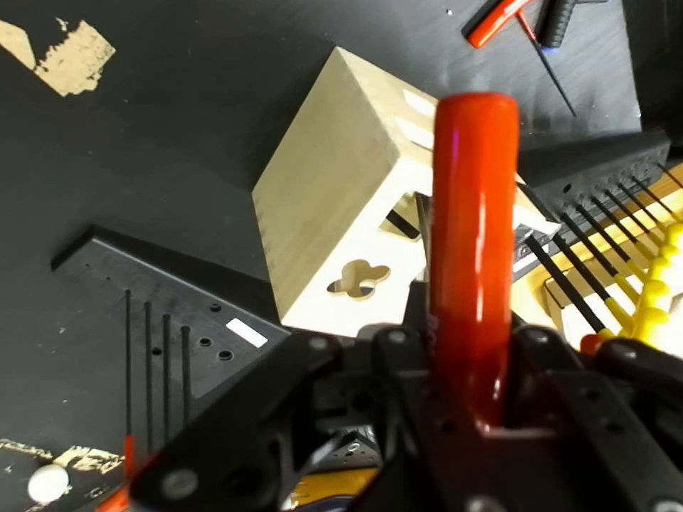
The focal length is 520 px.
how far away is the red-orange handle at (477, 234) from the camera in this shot Maybe 11.9 cm.
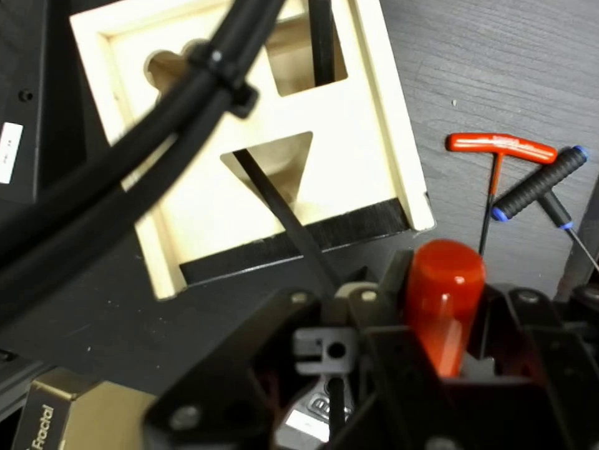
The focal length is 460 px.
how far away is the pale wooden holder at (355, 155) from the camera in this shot Maybe 21.6 cm.
